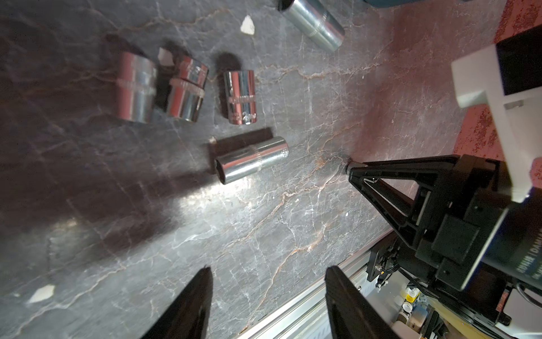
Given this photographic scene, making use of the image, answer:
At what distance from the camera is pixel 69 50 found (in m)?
0.071

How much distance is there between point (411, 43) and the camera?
0.216m

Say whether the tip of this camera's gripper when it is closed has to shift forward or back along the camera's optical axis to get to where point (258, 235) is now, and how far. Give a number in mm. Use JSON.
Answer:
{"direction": "forward", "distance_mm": 63}

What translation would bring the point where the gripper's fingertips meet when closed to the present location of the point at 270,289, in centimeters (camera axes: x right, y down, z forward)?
(0.2, 6.2, 9.4)

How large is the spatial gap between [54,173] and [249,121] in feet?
0.283

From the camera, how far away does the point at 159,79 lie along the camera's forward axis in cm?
9.0

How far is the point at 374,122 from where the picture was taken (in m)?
0.218

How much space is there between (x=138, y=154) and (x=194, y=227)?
53 millimetres

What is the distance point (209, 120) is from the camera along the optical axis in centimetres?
10.9

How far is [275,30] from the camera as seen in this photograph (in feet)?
0.384

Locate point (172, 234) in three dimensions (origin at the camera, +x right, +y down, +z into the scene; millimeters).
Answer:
(-58, 38, 115)

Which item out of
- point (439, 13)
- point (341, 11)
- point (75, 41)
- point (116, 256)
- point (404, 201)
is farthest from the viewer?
point (439, 13)

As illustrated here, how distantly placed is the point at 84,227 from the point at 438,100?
464 millimetres

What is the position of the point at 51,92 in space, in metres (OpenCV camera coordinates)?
(-0.082, -0.027, 0.072)

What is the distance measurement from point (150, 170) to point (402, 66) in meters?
0.271

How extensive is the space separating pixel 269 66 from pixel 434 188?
0.456 ft

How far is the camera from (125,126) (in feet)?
0.287

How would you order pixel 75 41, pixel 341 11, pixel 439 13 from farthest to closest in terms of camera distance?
pixel 439 13 > pixel 341 11 > pixel 75 41

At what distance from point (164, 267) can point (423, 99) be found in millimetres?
370

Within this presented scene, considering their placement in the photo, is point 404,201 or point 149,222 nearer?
point 149,222

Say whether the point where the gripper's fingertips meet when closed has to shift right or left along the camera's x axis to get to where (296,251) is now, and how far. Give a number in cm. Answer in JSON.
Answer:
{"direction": "right", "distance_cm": 2.9}

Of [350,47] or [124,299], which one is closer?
[124,299]

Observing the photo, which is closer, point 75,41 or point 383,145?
point 75,41

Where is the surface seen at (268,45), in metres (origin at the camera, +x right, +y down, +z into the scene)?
(0.000, -0.071, 0.117)

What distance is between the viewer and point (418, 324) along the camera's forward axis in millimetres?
659

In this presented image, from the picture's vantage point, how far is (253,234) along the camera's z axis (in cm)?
15.4

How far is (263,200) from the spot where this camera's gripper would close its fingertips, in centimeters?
6.2
